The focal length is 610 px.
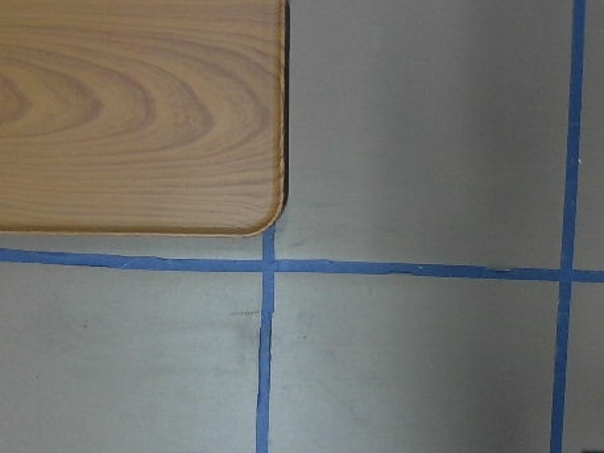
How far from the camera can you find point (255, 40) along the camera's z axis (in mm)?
499

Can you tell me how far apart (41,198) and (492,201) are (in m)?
0.366

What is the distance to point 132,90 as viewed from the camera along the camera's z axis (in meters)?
0.506

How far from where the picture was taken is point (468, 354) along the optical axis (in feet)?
1.615

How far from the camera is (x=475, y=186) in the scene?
49.1 centimetres

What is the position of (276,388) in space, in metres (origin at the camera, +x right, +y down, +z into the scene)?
(-0.021, 0.134, 0.502)

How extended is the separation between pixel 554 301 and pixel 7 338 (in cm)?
45.1

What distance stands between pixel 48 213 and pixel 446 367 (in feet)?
1.144

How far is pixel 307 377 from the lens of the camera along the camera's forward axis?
50.1 centimetres

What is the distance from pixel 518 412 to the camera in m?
0.490

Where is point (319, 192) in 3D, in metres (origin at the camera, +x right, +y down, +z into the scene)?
(0.015, -0.028, 0.499)

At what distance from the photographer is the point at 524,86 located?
48.8 centimetres

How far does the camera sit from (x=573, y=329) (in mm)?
487

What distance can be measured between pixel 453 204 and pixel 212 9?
0.813ft

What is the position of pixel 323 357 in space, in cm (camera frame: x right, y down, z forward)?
(1.8, 10.7, 50.0)

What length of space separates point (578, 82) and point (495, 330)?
0.212 m

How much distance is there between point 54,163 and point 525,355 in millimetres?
415

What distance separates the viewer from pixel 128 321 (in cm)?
51.0
